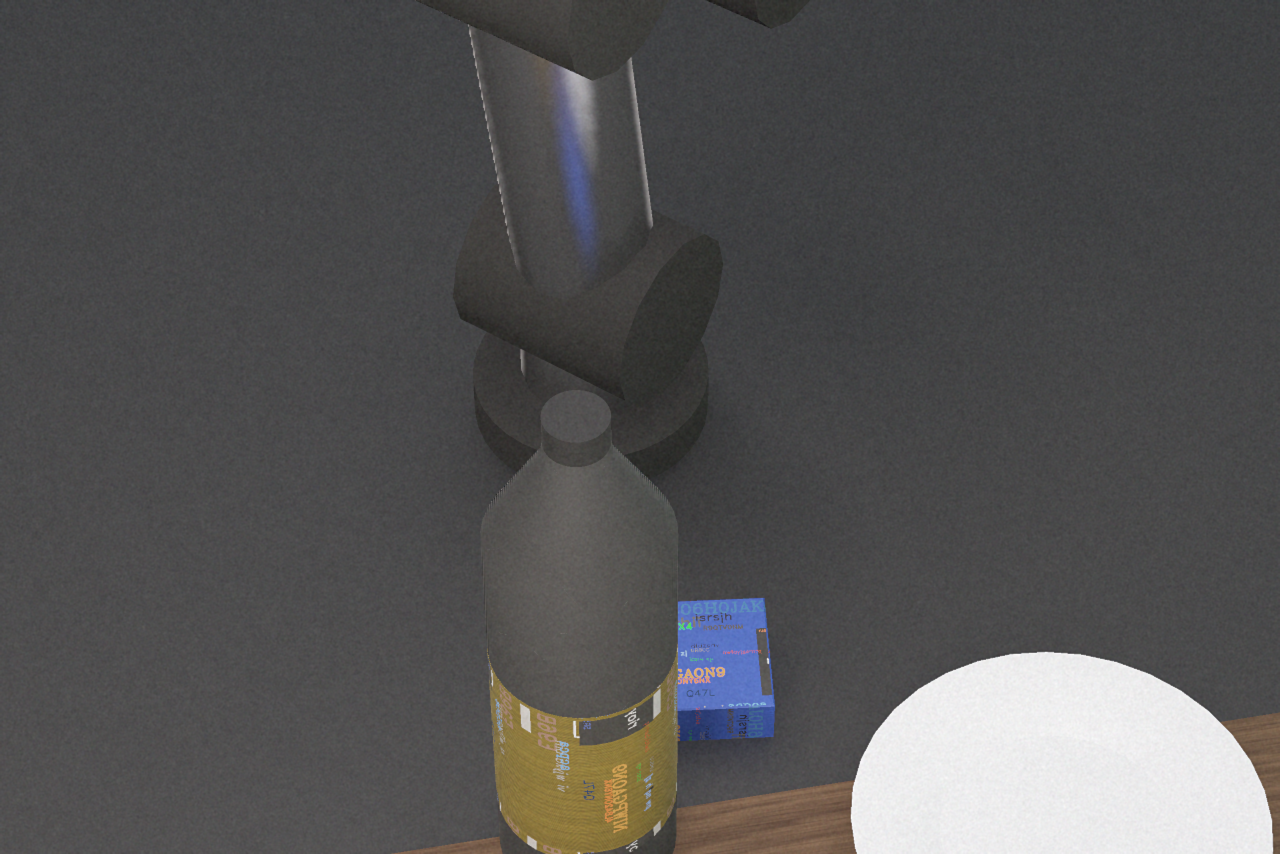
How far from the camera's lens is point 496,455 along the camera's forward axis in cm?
177.8

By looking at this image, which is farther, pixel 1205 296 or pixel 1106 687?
pixel 1205 296

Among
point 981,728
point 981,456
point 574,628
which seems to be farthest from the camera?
point 981,456

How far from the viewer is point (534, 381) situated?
1758mm

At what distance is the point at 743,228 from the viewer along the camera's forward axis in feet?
6.232

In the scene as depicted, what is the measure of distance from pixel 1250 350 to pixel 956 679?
0.304 metres

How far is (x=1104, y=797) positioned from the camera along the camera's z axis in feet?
5.333

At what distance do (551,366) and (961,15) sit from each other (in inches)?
17.32

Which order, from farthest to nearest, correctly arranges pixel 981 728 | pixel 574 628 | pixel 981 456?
pixel 981 456 > pixel 981 728 > pixel 574 628

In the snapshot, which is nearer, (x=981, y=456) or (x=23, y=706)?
(x=23, y=706)

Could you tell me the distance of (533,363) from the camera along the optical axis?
174.7 cm

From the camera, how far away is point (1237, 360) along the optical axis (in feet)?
5.998

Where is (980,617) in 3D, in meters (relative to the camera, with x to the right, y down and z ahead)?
(0.179, 0.100, 1.708)

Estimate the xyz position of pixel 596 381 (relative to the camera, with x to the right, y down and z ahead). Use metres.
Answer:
(-0.023, -0.024, 1.705)

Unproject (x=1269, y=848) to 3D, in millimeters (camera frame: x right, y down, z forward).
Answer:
(308, 206, 1591)

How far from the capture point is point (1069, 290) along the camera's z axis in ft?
6.119

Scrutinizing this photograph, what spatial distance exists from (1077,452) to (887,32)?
355mm

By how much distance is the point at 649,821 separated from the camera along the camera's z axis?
5.103ft

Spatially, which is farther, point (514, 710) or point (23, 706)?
point (23, 706)

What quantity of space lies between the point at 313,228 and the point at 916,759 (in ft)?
1.673

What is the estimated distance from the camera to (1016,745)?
1.647m

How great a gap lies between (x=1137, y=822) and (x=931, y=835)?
10.3 centimetres

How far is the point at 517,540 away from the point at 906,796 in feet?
1.005
